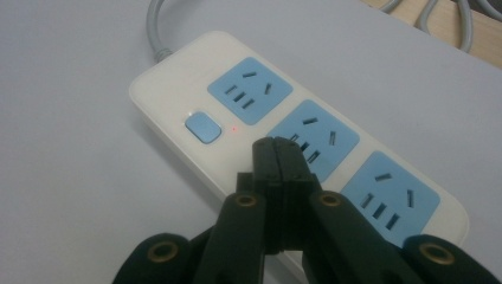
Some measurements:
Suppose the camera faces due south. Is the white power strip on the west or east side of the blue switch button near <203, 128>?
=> west
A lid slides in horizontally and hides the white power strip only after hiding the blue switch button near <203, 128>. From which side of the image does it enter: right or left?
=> left
